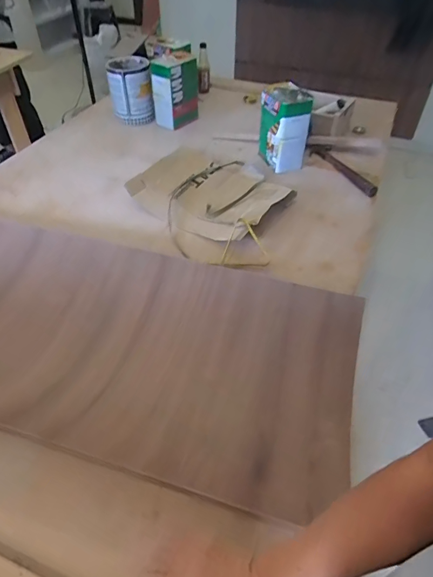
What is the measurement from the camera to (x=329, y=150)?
1424mm

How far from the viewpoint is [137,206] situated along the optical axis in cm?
113.8

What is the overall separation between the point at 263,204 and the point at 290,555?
2.848ft

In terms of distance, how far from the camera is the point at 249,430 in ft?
2.245

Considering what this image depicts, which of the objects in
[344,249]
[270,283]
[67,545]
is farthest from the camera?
[344,249]

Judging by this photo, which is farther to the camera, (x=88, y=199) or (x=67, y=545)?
(x=88, y=199)

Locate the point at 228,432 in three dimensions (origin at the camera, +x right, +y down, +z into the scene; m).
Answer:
(0.020, 0.247, 0.675)

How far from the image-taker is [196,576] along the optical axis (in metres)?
0.407

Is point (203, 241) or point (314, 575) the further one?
point (203, 241)

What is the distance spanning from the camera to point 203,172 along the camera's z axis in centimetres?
126.6

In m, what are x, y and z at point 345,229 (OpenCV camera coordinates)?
(0.387, -0.177, 1.181)

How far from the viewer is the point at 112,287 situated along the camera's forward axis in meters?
0.840

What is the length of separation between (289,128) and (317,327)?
26.61 inches

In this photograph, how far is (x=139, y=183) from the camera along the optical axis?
1.199m

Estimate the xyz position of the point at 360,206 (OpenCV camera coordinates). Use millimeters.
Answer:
(445, -254, 1215)

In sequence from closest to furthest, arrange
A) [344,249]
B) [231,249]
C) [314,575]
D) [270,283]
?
[314,575] < [270,283] < [231,249] < [344,249]

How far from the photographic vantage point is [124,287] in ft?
2.759

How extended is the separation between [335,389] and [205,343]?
0.282m

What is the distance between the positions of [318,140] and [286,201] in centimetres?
39.9

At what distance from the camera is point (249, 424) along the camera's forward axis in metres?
0.701

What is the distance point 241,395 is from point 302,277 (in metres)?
0.362

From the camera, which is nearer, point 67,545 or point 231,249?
point 67,545

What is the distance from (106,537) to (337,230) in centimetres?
95.8
